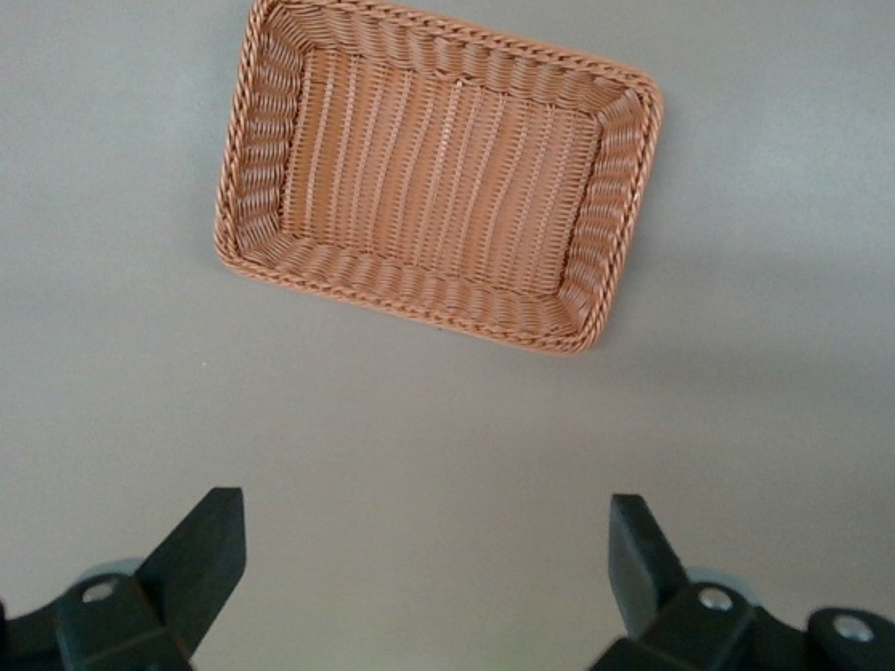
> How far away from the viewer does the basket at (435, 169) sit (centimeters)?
about 57.2cm
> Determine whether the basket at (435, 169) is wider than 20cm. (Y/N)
Y
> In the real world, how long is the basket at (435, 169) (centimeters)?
about 34.5cm
